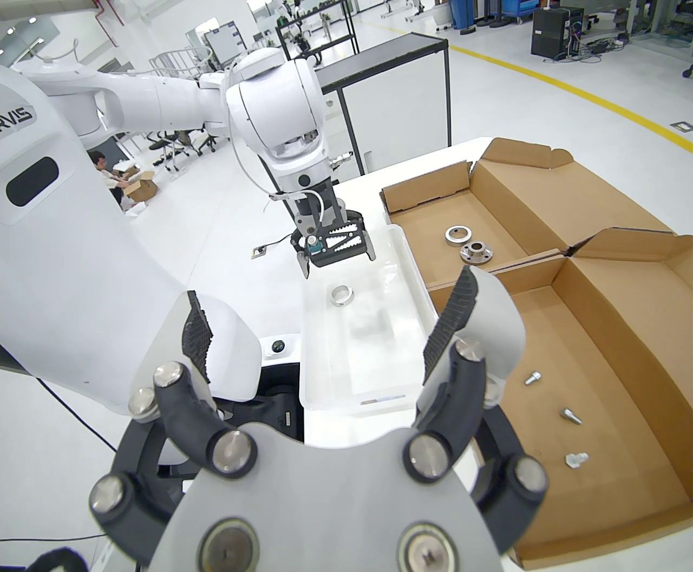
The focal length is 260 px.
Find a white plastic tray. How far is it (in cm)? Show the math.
Location: (361, 360)
Endpoints: (365, 415), (372, 233)
Span in pixels = sqrt((372 - 365)**2 + (415 - 233)**2) = 182 px
Real span ~ 31.3 cm
Distance from the camera = focal length * real span / span in pixels = 260 * 31.3 / 182 = 44.7 cm
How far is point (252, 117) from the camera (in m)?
0.280
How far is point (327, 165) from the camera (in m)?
0.328
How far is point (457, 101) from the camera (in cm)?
262.6
